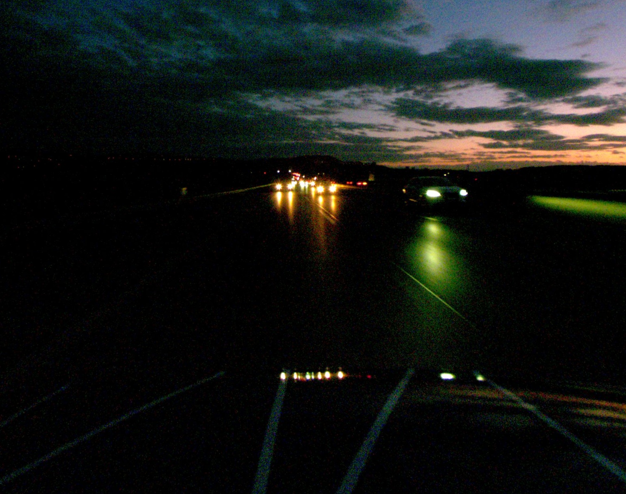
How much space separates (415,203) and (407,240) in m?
9.93

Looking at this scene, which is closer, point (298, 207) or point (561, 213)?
point (561, 213)

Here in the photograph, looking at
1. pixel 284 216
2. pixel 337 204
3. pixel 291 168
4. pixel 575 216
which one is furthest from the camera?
pixel 291 168

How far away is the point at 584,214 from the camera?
41.1 feet

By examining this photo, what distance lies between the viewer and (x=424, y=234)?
1116cm

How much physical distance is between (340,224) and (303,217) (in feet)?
10.8

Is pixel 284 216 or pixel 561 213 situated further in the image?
pixel 284 216

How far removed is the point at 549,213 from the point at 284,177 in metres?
48.1

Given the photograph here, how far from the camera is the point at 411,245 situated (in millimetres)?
9445

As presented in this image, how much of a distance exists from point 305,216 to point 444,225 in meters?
6.43

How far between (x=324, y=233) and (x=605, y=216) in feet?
27.8

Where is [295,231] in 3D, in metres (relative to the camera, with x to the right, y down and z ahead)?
(-0.63, -0.53, 12.32)

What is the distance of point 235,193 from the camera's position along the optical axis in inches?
1589

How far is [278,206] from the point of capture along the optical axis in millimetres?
23946

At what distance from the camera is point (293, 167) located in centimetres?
6415

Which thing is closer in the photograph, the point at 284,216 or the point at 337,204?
the point at 284,216

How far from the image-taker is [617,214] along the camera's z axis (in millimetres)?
11382

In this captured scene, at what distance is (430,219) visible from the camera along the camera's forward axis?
14.9m

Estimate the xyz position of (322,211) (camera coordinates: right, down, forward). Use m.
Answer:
(0.45, -1.95, 20.04)

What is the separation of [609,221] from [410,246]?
686 centimetres

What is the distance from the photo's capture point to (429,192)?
19478 millimetres

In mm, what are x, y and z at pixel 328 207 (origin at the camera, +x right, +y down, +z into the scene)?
(868, -2462, 22802)

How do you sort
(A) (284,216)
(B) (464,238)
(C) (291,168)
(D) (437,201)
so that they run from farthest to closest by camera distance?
(C) (291,168), (D) (437,201), (A) (284,216), (B) (464,238)
